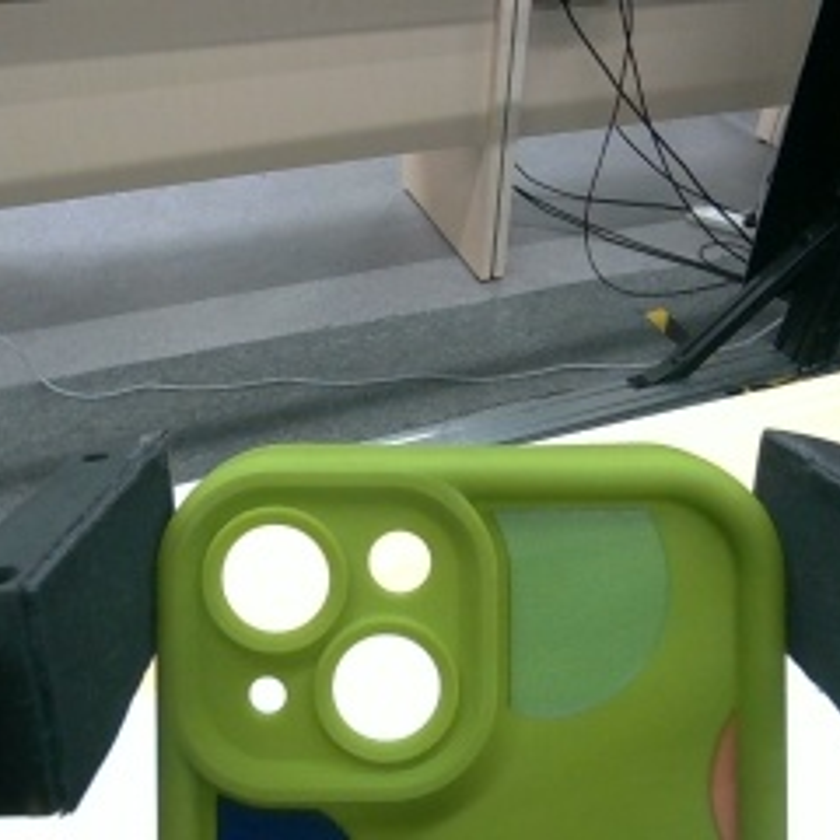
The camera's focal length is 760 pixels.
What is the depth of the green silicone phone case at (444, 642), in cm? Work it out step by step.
Real span ≈ 7.2 cm
Edges: (162, 642), (782, 642)
Apparent span = 782 − 162 = 620 px
Depth = focal length × real span / apparent span = 760 × 7.2 / 620 = 8.8 cm
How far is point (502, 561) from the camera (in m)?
0.088
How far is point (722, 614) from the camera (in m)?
0.089
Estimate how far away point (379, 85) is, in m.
1.416
